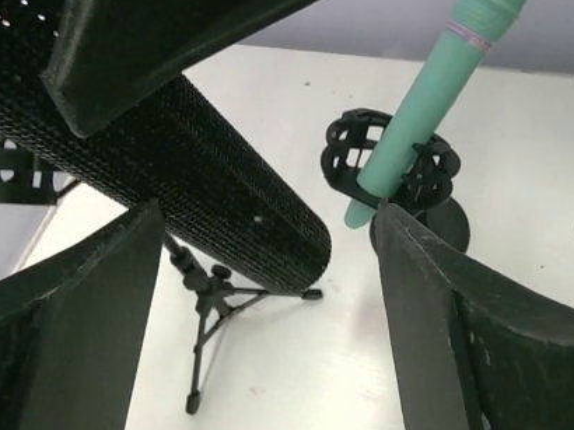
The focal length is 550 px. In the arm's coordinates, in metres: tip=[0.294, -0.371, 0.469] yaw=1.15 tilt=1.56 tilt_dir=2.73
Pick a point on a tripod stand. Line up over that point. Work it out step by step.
Tripod stand: pixel (212, 287)
Spot straight below the gripper: below the image
Error right in the image ≈ -0.141 m
Error up in the image ≈ 0.153 m
Image right, in the arm's axes = (cos(yaw), sin(yaw)) = (cos(1.15), sin(1.15)) = (0.408, 0.913)
Image up, in the arm's axes = (-sin(yaw), cos(yaw)) = (-0.913, 0.408)
Move = error right × image right + error up × image up = -0.141 × (0.408, 0.913) + 0.153 × (-0.913, 0.408) = (-0.197, -0.066) m
New position = tip + move = (0.294, -0.371) + (-0.197, -0.066) = (0.097, -0.437) m
Length of the move = √((-0.197)² + (-0.066)²) = 0.208 m
Already lined up (within 0.02 m)? 0.208 ≥ 0.02, so no
